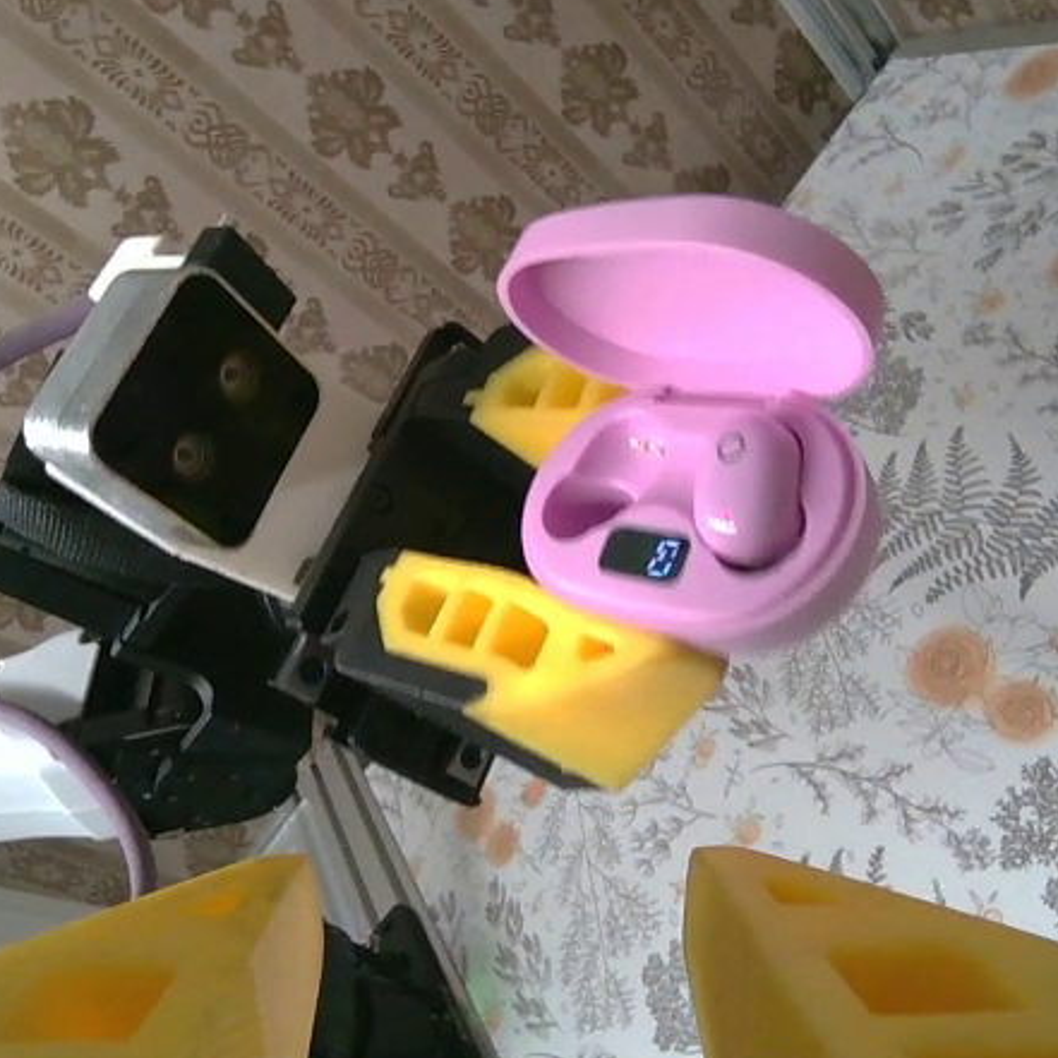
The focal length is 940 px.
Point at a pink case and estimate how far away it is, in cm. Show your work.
Pixel: (720, 308)
Opposite edges: (692, 197), (692, 641)
Span in the image = 641 - 197 = 444 px
Actual span: about 6.0 cm
Depth = focal length * actual span / span in the image = 940 * 6.0 / 444 = 12.7 cm
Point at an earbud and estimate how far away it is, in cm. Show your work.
Pixel: (749, 512)
Opposite edges: (748, 413), (748, 567)
Span in the image = 567 - 413 = 154 px
Actual span: about 2.3 cm
Depth = focal length * actual span / span in the image = 940 * 2.3 / 154 = 14.0 cm
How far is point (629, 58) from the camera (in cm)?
72.2
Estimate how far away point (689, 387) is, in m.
0.15
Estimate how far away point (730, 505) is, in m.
0.13
